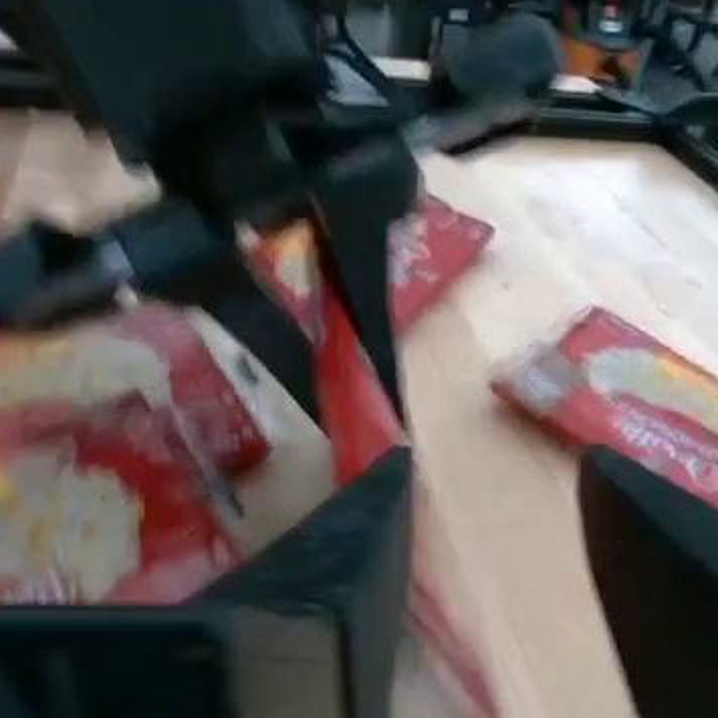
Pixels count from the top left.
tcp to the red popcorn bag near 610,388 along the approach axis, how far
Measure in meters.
0.187 m

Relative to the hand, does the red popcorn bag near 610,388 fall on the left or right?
Right

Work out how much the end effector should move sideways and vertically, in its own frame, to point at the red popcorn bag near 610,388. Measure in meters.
Right by 0.074 m; down by 0.066 m

